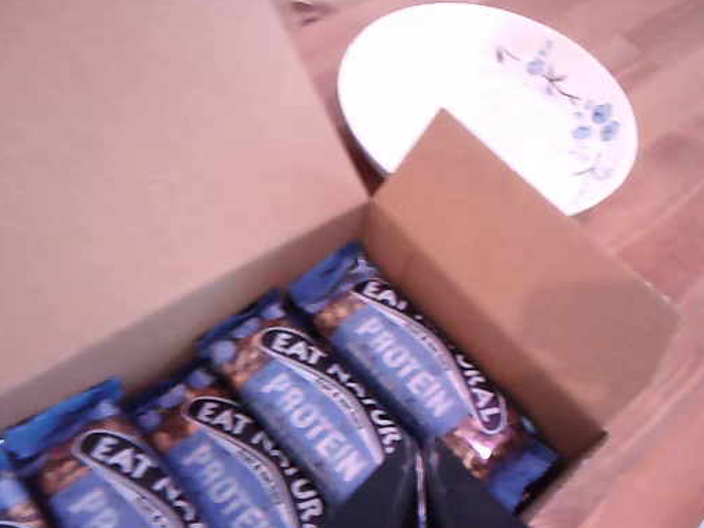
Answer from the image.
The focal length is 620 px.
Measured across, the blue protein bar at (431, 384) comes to 1.6in.
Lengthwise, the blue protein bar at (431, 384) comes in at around 5.3in.
